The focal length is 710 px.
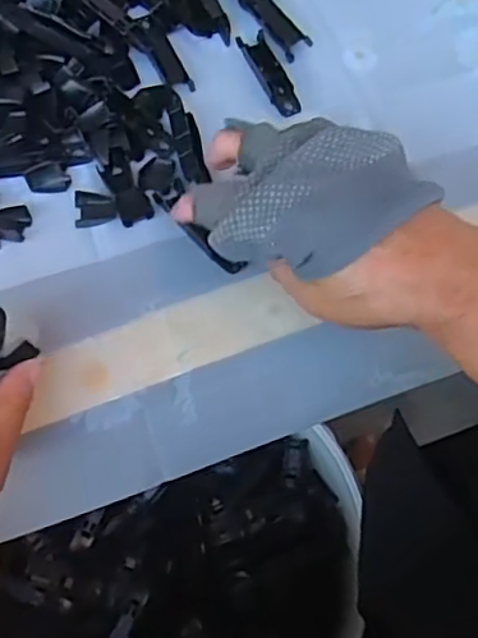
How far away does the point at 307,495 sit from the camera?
0.59m

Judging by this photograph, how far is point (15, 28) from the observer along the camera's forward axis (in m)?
0.43

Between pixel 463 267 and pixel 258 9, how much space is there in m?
0.24

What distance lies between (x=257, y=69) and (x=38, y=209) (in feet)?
0.52

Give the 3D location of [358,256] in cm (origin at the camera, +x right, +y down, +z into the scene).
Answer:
(5.3, -2.8, 31.4)

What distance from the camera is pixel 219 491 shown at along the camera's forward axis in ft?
1.90

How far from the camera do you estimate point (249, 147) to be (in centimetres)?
35.4

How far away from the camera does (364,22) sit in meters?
0.46

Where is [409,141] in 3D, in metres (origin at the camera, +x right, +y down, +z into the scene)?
(0.102, -0.106, 0.418)

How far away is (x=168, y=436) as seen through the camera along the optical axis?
37.5 cm

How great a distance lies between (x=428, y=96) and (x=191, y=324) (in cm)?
20.7

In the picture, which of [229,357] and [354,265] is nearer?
[354,265]

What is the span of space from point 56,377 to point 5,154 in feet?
0.44

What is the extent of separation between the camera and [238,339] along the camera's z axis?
1.252ft

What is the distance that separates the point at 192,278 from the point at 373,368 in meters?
0.11

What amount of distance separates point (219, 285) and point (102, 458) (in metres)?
0.11

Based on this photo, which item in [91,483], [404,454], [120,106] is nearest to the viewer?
[91,483]

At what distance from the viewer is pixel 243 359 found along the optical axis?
1.262 feet

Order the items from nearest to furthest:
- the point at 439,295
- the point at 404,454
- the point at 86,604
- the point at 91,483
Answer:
the point at 439,295 < the point at 91,483 < the point at 404,454 < the point at 86,604

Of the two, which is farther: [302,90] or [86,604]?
[86,604]

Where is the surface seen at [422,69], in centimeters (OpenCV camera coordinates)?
(11.7, -15.8, 44.1)

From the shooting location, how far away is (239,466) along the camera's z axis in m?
0.59

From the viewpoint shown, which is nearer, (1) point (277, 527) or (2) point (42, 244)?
(2) point (42, 244)
